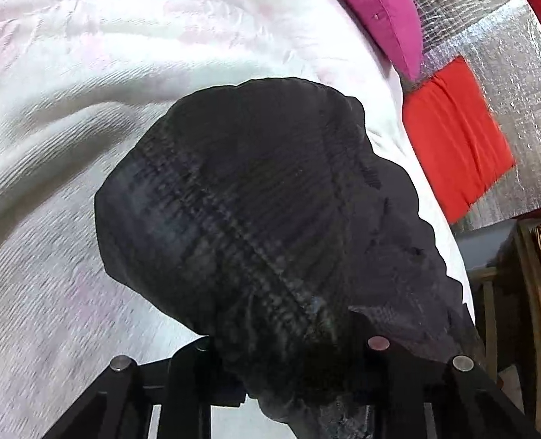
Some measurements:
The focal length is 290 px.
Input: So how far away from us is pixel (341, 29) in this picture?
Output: about 37.8 cm
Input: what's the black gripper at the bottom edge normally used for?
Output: It's used to grasp and hold objects.
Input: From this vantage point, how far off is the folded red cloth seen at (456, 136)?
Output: about 62.6 cm
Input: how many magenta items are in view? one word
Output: One
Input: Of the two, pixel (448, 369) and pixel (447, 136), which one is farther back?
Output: pixel (447, 136)
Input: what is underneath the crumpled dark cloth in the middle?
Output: The dark cloth is on top of a white sheet-like fabric.
